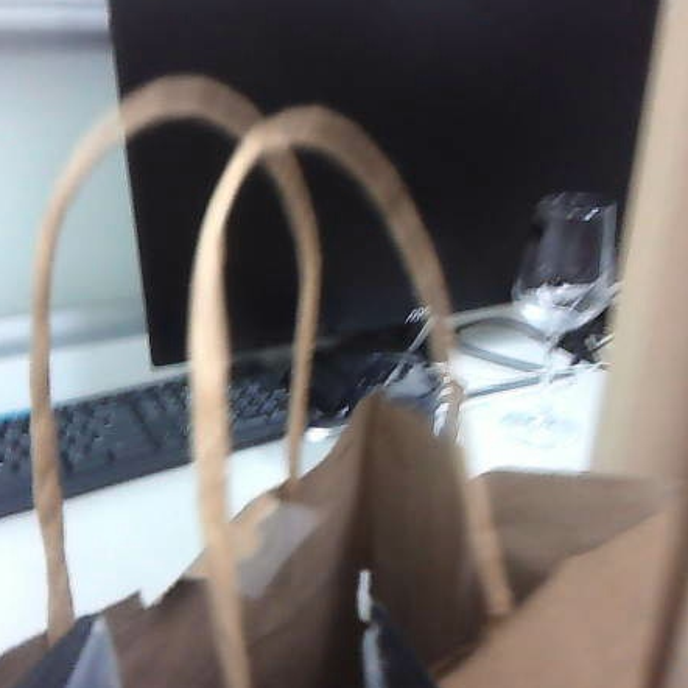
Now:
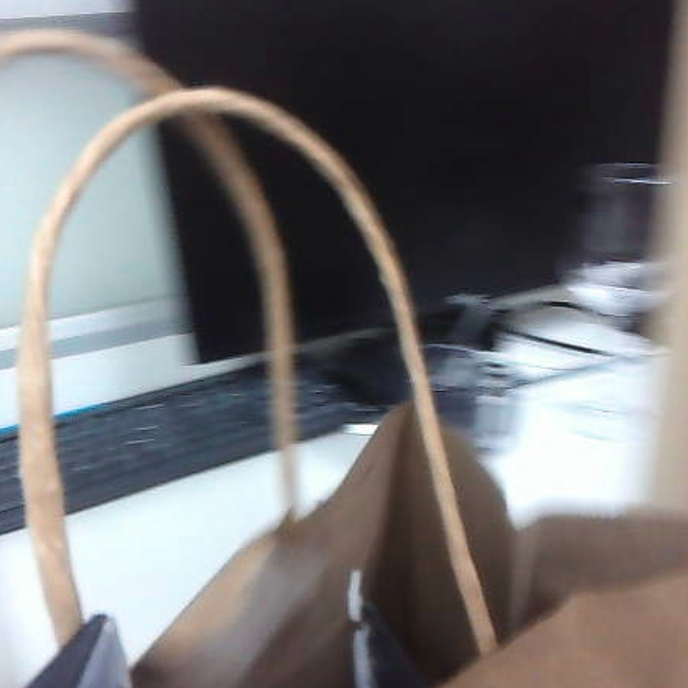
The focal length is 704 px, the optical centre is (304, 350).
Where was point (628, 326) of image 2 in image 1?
[557, 343]
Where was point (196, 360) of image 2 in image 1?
[152, 362]
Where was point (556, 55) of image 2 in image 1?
[504, 90]
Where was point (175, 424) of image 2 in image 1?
[132, 424]
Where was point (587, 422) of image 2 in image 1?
[523, 431]
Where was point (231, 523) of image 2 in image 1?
[189, 521]
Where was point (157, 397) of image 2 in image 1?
[114, 398]
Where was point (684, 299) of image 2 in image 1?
[626, 315]
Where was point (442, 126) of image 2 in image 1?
[399, 150]
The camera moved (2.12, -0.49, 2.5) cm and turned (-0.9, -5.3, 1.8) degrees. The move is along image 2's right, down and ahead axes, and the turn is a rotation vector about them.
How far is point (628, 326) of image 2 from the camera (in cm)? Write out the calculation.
Match in image 1: (557, 343)
Lens distortion: small
Corrected for the turn = (557, 343) rotated by (0.9, 5.3, -1.8) degrees = (633, 322)
Disparity in x = 633 - 628 = 5 px, too small to triangulate
Estimated depth ≈ 80.3 cm
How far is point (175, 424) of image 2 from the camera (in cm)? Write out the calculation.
Match in image 1: (132, 424)
Lens distortion: small
Corrected for the turn = (132, 424) rotated by (0.9, 5.3, -1.8) degrees = (202, 416)
Disparity in x = 202 - 175 = 27 px
Pixels from centre = 202 - 304 = -102 px
Depth = (focal length × move right - pixels from centre × move ahead) / disparity = (704 × 2.12 - (-102) × 2.5) / 27 = (1492.48 - (-255)) / 27 = 1747.48 / 27 = 64.7 cm
